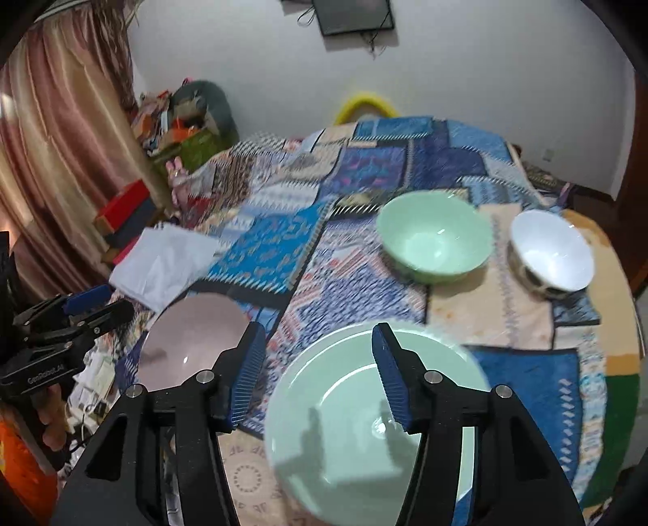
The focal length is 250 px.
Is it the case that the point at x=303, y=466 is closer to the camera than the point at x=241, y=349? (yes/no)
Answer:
no
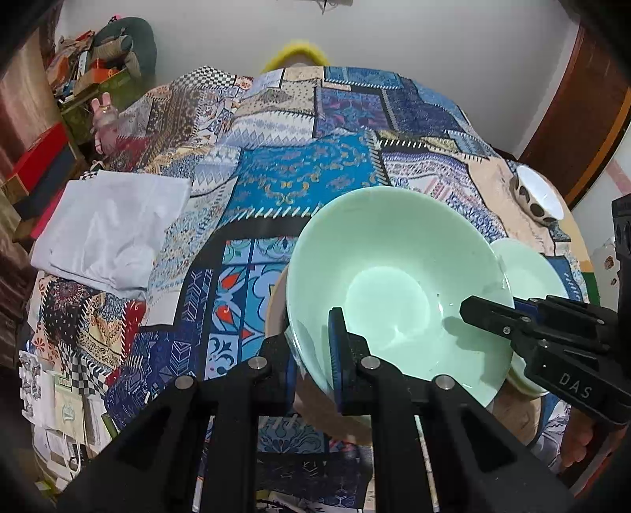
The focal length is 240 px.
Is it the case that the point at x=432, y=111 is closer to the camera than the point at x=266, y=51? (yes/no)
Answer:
yes
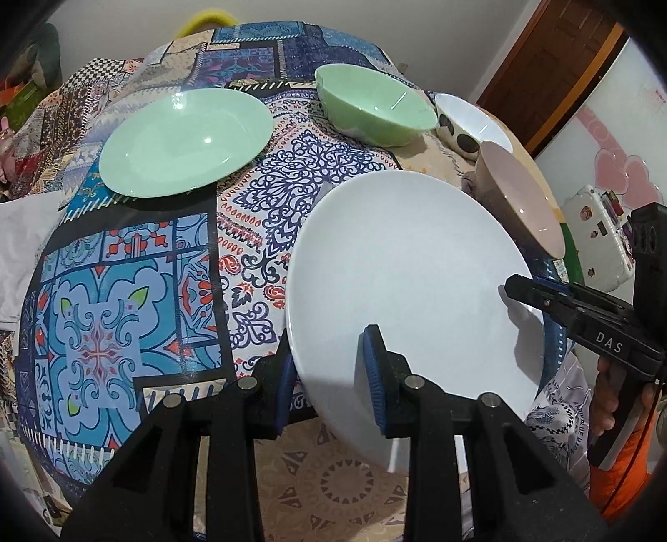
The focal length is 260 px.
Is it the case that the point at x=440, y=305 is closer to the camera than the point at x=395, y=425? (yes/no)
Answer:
no
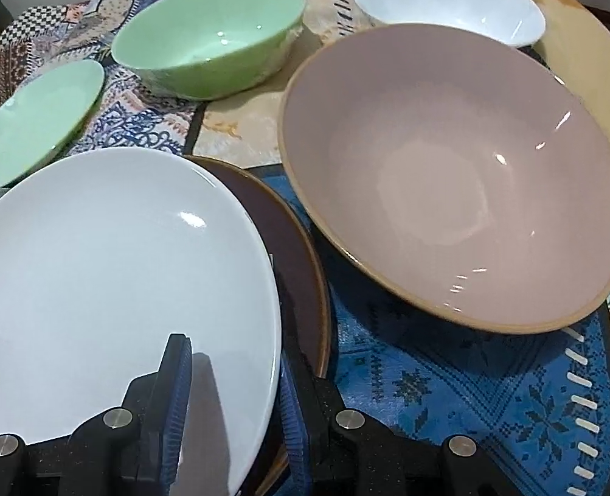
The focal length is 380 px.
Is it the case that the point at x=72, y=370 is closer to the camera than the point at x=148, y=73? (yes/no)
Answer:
yes
